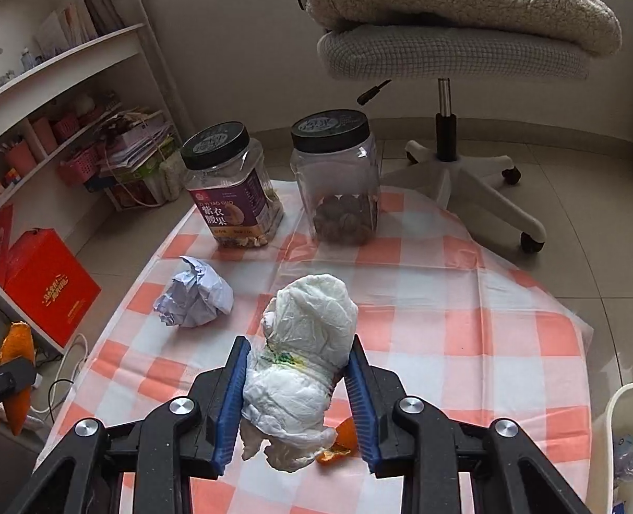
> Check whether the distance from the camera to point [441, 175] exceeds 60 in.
no
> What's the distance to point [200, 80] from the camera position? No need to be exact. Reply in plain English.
In this image, the depth of point [200, 80] is roughly 113 cm.
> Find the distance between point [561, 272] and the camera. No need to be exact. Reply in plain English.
Point [561, 272] appears at a camera distance of 60 cm.
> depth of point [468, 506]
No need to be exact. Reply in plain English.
Point [468, 506] has a depth from the camera of 18 cm.
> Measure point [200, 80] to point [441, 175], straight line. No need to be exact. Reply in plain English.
A straight line from point [200, 80] to point [441, 175] would be 103 cm long.
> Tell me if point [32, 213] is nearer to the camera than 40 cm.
no
